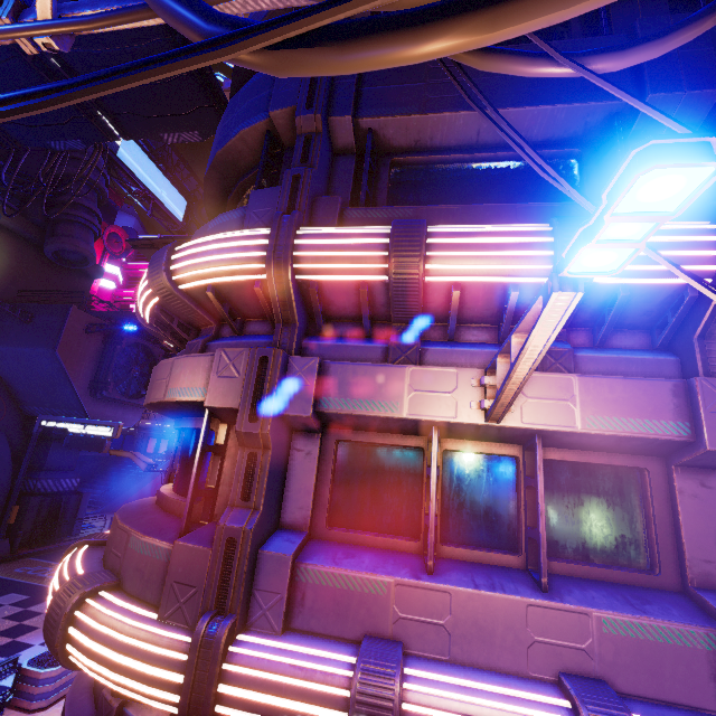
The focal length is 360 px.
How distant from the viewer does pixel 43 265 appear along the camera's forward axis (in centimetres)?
2333

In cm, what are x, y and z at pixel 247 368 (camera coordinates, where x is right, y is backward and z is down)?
(-133, -434, 13)

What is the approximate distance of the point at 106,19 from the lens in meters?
2.74

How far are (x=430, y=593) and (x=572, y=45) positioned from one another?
25.8ft

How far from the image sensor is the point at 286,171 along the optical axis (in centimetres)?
514

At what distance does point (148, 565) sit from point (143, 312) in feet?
14.4

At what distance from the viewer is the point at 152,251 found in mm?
12141

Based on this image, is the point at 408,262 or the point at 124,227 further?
the point at 124,227

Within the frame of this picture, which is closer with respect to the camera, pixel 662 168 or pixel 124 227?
pixel 662 168

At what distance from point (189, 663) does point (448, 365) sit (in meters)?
4.09

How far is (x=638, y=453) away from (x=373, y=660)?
366 cm

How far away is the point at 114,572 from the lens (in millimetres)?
4621

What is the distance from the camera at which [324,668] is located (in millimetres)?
3260

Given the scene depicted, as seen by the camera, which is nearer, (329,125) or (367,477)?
(367,477)

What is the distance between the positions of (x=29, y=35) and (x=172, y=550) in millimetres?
4903

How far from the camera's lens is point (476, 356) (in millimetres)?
4625

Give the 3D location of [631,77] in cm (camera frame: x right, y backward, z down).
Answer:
(393, -515, -403)

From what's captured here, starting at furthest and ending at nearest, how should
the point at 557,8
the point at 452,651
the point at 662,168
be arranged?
1. the point at 452,651
2. the point at 557,8
3. the point at 662,168

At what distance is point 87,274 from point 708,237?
108ft

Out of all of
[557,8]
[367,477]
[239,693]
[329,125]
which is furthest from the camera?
[329,125]

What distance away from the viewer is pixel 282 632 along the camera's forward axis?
3721 mm

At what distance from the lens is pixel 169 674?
337cm

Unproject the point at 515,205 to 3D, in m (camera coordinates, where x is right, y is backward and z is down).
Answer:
(2.13, -4.85, -2.07)
